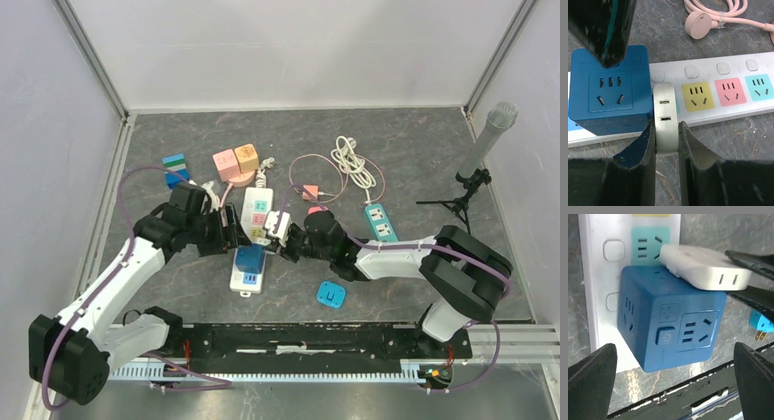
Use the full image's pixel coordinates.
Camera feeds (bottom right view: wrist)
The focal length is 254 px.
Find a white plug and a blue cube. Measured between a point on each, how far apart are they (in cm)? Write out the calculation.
White plug: at (705, 267), depth ≈ 16.5 cm
Blue cube: at (671, 323), depth ≈ 16.4 cm
Gap across the image ≈ 4.2 cm
Depth gap = 16.5 − 16.4 = 0.1 cm
Total distance = √(gap across the image² + depth gap²) = √(4.2² + 0.1²) = 4.2 cm
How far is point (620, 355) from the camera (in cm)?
23.3
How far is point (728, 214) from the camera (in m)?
0.27
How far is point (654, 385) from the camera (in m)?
0.31
